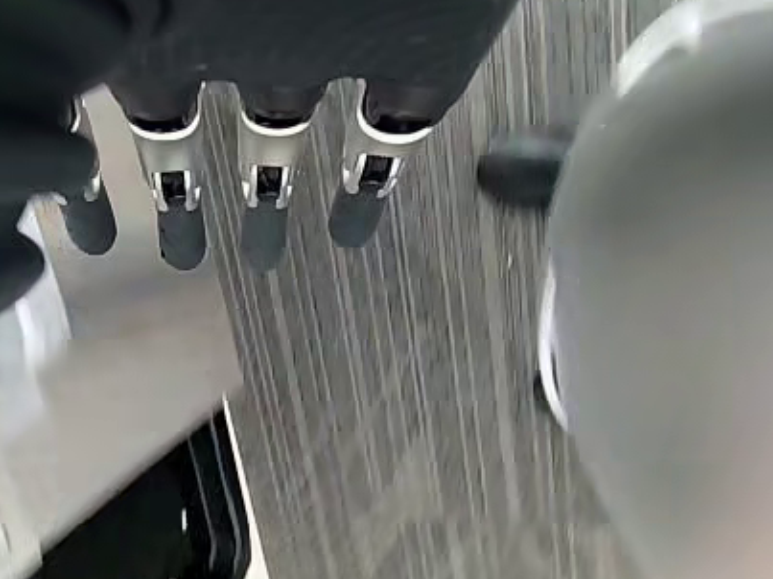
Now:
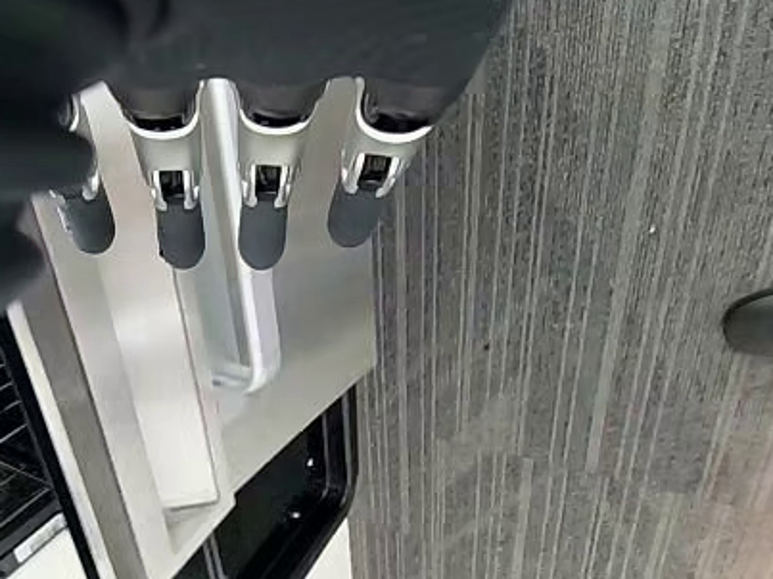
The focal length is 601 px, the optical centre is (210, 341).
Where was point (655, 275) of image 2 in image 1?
[522, 301]
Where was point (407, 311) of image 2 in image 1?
[299, 380]
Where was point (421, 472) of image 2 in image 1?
[348, 559]
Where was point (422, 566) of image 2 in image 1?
out of view
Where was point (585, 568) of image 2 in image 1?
out of view
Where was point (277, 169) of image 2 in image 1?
on the gripper
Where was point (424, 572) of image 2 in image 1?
out of view
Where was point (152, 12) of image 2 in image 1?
on the gripper
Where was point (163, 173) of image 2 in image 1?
on the gripper
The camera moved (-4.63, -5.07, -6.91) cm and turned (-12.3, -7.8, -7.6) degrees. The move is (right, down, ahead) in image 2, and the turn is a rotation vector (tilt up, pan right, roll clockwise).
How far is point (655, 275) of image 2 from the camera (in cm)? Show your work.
Match in image 1: (522, 301)
Lens distortion: small
With the camera's turn undone = (522, 301) rotated by (12.3, 7.8, 7.6) degrees = (659, 212)
Disparity in y = 212 − 275 = -63 px
Pixels from centre = 212 − 341 = -129 px
Depth = (focal length × move down − pixels from centre × move ahead) ÷ disparity = (601 × (-5.07) − (-129) × (-6.91)) ÷ (-63) = (-3047.07 − 891.39) ÷ (-63) = -3938.46 ÷ (-63) = 62.5 cm
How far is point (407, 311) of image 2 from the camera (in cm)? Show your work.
Match in image 1: (299, 380)
Lens distortion: small
With the camera's turn undone = (299, 380) rotated by (12.3, 7.8, 7.6) degrees = (388, 267)
Disparity in y = 267 − 311 = -44 px
Pixels from centre = 267 − 341 = -74 px
Depth = (focal length × move down − pixels from centre × move ahead) ÷ disparity = (601 × (-5.07) − (-74) × (-6.91)) ÷ (-44) = (-3047.07 − 511.34) ÷ (-44) = -3558.41 ÷ (-44) = 80.9 cm
